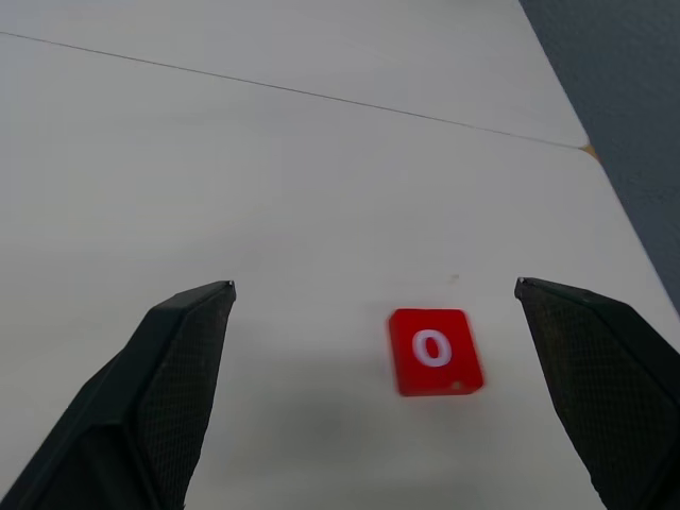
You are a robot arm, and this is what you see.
A string stretched from the surface at <198, 428> to the surface at <401, 340> would measure 9 cm.
Relative to the camera, the surface at <598, 442> sits at a depth of 7 cm.
From the lens, the surface at <576, 160> is about 29 cm away.
Looking at the surface at <580, 387> and the surface at <401, 340>, what sits nearer the lens is the surface at <580, 387>.
In camera coordinates, the surface at <639, 340> has a depth of 7 cm.
From where the picture was taken, the surface at <435, 319> is about 16 cm away.
The Euclidean distance from the surface at <576, 160> to the surface at <639, 340> measures 26 cm.
The distance from the camera to the surface at <198, 428> is 8 cm.
